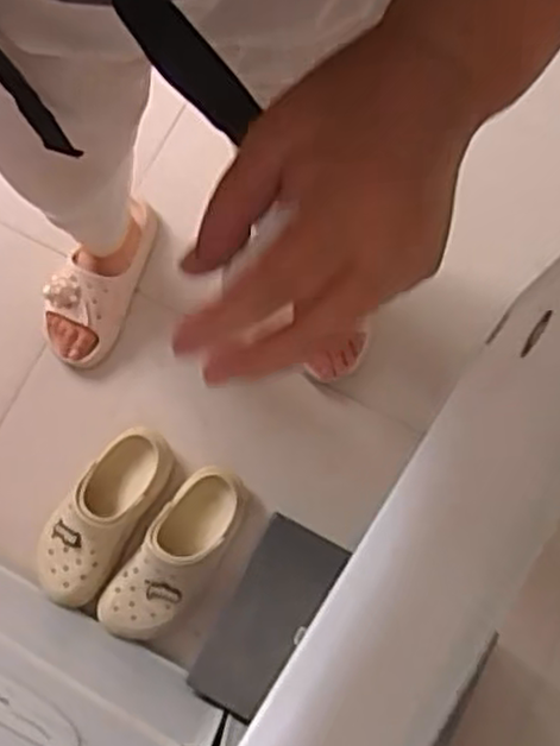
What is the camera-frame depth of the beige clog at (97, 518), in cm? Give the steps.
Edge pixels: (155, 433), (46, 596)
Physical size across the line of sight ≈ 26.1 cm
Apparent size = √((155 - 46)² + (596 - 433)²) = 196 px
Focal length ≈ 820 px
Distance from the camera = focal length · physical size / apparent size = 820 · 26.1 / 196 = 109.2 cm
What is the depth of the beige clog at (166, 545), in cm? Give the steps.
Edge pixels: (234, 476), (119, 637)
Physical size across the line of sight ≈ 25.9 cm
Apparent size = √((234 - 119)² + (637 - 476)²) = 198 px
Distance from the camera = focal length · physical size / apparent size = 820 · 25.9 / 198 = 107.3 cm
